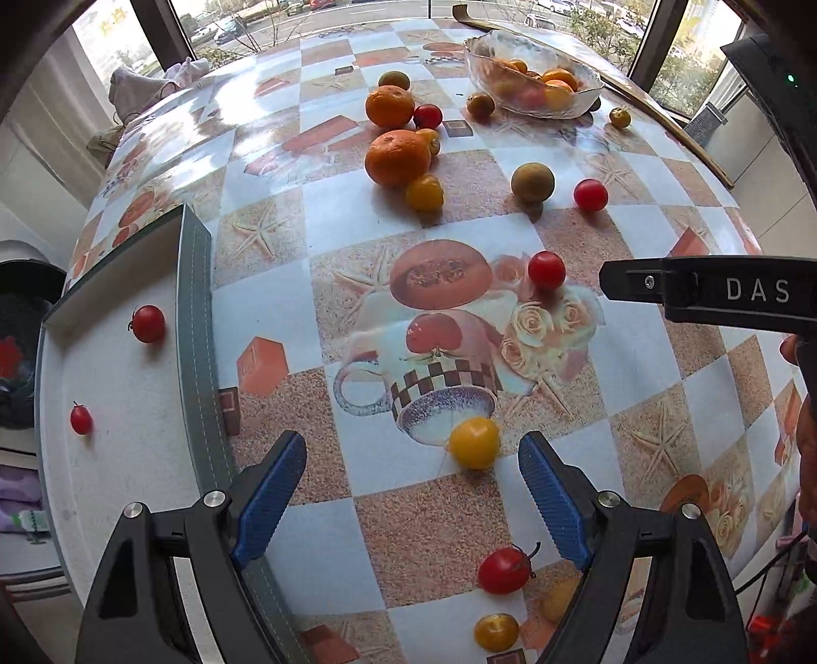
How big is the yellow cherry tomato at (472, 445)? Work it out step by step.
Actual size: about 2.2 cm
Opposite edges: (463, 465), (487, 418)
Apparent size = sqrt((487 - 463)^2 + (465 - 418)^2) = 53 px
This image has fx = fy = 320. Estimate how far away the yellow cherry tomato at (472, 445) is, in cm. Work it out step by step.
Distance = focal length * actual size / apparent size = 320 * 2.2 / 53 = 13.3 cm
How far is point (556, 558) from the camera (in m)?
0.117
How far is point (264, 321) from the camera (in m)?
0.154
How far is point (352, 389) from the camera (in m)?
0.143
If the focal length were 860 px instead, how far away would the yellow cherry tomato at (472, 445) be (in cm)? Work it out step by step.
Distance = focal length * actual size / apparent size = 860 * 2.2 / 53 = 35.7 cm
